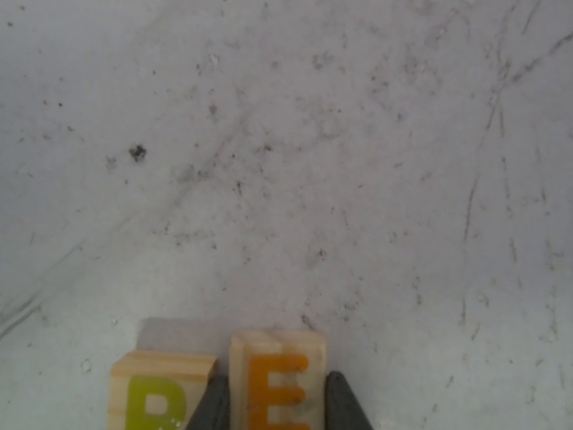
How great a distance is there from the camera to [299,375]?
87 millimetres

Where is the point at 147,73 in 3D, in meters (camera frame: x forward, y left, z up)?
(0.109, 0.052, 0.049)

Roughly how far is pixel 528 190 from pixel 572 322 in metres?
0.044

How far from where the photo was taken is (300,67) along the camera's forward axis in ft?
0.360

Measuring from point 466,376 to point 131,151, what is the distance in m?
0.139

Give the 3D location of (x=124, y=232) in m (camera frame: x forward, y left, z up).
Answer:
(0.104, 0.058, -0.006)

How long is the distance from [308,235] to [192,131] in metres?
0.055

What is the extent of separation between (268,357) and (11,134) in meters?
0.120

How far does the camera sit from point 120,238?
4.09 inches

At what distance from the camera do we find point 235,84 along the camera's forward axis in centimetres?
10.9

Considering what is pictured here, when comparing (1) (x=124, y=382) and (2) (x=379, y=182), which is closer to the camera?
(1) (x=124, y=382)

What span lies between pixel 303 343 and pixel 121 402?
5.7 cm

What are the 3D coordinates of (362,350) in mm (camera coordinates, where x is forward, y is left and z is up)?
(102, -26, -43)

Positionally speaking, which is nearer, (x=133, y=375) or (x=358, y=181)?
(x=133, y=375)

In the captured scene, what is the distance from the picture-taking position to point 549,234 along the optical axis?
106mm

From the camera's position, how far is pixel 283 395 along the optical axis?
8.6 centimetres

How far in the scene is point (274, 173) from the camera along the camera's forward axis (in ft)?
0.350

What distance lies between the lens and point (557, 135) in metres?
0.109

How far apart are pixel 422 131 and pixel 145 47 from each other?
0.106m

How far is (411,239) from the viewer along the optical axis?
0.105 m
